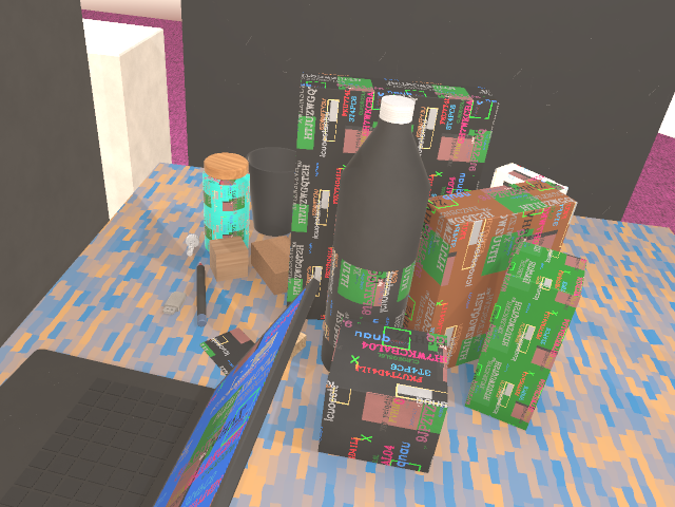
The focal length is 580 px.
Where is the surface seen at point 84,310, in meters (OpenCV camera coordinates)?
(-0.310, 0.069, 0.710)

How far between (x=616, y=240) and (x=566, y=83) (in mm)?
336

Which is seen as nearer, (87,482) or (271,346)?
(271,346)

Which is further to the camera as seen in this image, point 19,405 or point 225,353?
point 225,353

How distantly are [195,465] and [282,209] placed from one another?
0.484 metres

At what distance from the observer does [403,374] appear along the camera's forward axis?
538mm

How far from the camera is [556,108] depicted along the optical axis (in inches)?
45.35

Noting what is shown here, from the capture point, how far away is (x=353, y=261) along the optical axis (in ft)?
1.863

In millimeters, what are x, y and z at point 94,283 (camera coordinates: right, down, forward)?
(-317, 39, 754)

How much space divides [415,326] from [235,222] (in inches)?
11.75

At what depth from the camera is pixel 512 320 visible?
0.561m

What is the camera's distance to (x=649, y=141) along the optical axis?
1.171 m

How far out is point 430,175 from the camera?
63.1cm

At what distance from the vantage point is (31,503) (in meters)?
0.482

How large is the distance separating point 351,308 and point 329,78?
0.240 meters

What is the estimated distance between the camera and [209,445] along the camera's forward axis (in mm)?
439

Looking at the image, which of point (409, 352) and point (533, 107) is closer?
point (409, 352)

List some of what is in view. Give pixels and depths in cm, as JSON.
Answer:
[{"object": "marker", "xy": [200, 295], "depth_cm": 73.8}, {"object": "box", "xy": [385, 395], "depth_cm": 51.4}, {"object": "bottle", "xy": [377, 226], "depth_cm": 53.9}, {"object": "plug", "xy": [174, 302], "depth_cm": 72.3}]
